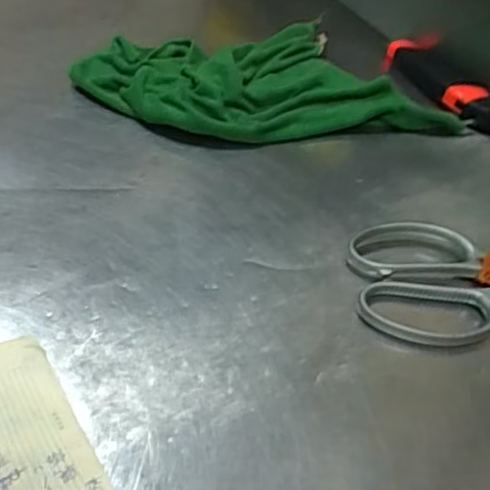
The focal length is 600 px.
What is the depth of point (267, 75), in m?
0.548
